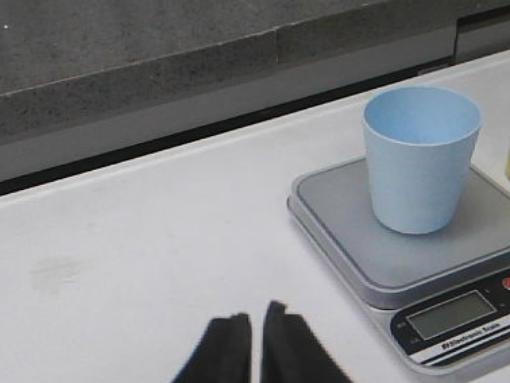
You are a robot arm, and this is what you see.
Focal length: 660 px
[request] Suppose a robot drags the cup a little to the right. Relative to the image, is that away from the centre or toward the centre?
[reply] away from the centre
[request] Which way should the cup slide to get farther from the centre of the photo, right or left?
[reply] right
